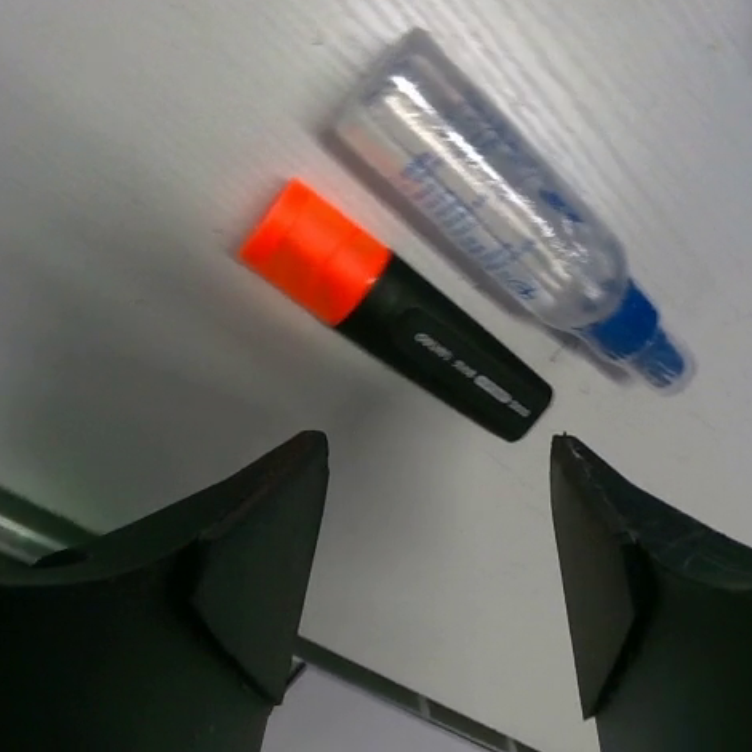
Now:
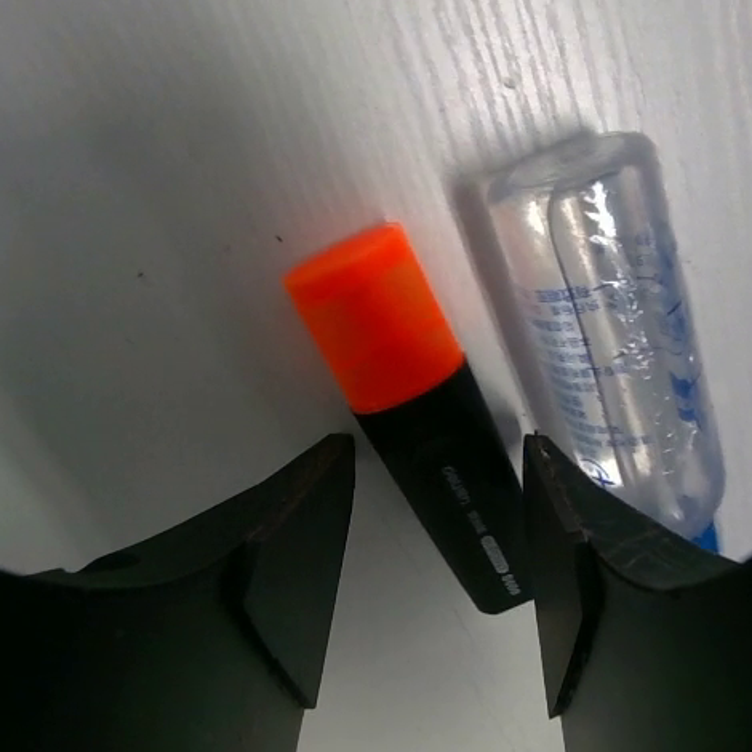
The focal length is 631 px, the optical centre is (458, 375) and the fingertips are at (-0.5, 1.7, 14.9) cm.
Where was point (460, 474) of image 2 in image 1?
[434, 337]
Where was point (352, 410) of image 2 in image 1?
[327, 325]
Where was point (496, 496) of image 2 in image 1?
[471, 342]
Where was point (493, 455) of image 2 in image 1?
[451, 311]
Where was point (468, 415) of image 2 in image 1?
[417, 290]
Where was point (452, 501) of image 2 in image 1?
[435, 359]
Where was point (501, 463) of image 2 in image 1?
[460, 317]
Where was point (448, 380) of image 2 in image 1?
[386, 271]
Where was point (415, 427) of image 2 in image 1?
[379, 315]
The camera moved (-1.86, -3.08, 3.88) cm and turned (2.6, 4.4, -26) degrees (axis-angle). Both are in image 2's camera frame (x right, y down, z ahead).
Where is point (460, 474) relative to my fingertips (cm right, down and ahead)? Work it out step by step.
Same point in image 1: (434, 337)
Lens distortion: small
Corrected for the turn = (434, 337) rotated by (-2.6, -4.4, 26) degrees = (400, 347)
Parallax in y = 347 − 474 = -127 px
Pixels from centre = 347 − 375 = -28 px
Depth = (focal length × move down − pixels from centre × move ahead) / parallax = (631 × (-3.08) − (-28) × 3.88) / (-127) = (-1943.48 − (-108.64)) / (-127) = -1834.84 / (-127) = 14.4 cm
Right of the camera = (x − centre x) × depth / focal length = (460 − 458) × 14.4 / 631 = 0.0 cm
Down from the camera = (y − centre y) × depth / focal length = (474 − 375) × 14.4 / 631 = 2.3 cm
Offset = (right, down, depth) − fingertips = (0.0, 2.3, 14.4) − (-0.5, 1.7, 14.9) = (0.5, 0.6, -0.5) cm
Would closing now pinch that exact spot? yes
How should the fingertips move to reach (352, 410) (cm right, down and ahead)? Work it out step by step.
Same point in image 1: (327, 325)
Lens distortion: small
Corrected for the turn = (327, 325) rotated by (-2.6, -4.4, 26) degrees = (307, 288)
Parallax in y = 288 − 410 = -122 px
Pixels from centre = 288 − 375 = -87 px
Depth = (focal length × move down − pixels from centre × move ahead) / parallax = (631 × (-3.08) − (-87) × 3.88) / (-122) = (-1943.48 − (-337.56)) / (-122) = -1605.92 / (-122) = 13.2 cm
Right of the camera = (x − centre x) × depth / focal length = (352 − 458) × 13.2 / 631 = -2.2 cm
Down from the camera = (y − centre y) × depth / focal length = (410 − 375) × 13.2 / 631 = 0.7 cm
Offset = (right, down, depth) − fingertips = (-2.2, 0.7, 13.2) − (-0.5, 1.7, 14.9) = (-1.7, -1.0, -1.7) cm
Would closing now pinch that exact spot? no
